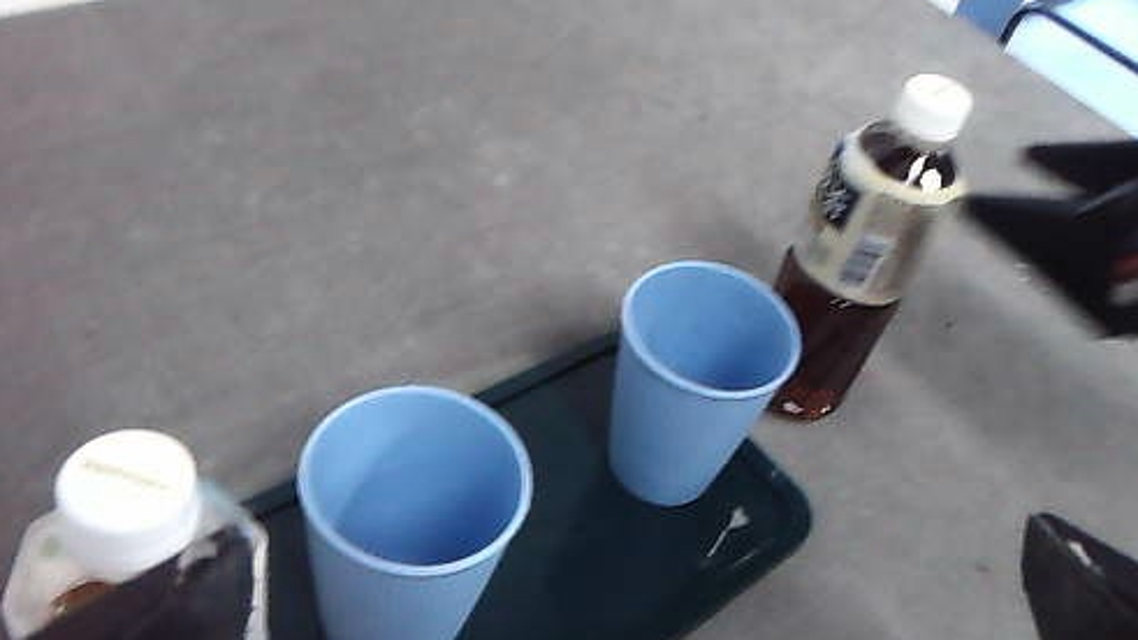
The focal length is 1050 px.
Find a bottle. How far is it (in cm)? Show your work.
Location: (888, 182)
Opposite edges: (810, 216), (909, 271)
Size in pixels = √((909 - 810)² + (271 - 216)²) = 113 px
True size ≈ 5.7 cm
Distance = focal length × true size / size in pixels = 1050 × 5.7 / 113 = 53.0 cm
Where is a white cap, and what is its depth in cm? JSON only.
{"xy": [126, 488], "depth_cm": 25.3}
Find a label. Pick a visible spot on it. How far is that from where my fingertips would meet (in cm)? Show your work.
Where the fingertips would meet: pixel (649, 551), depth ≈ 12.3 cm
Label: pixel (858, 249), depth ≈ 52.9 cm
Ahead = object depth - fingertip depth = 52.9 - 12.3 = 40.6 cm
Right of the fingertips ≈ 10.8 cm
Down from the fingertips ≈ -5.5 cm
Straight-line distance = √(ahead² + right² + down²) = √(40.6² + 10.8² + (-5.5)²) = 42.4 cm
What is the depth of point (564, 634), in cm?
48.2
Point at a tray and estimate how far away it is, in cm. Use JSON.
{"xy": [606, 576], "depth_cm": 50.9}
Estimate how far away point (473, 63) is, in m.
0.80
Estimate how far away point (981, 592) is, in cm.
56.0
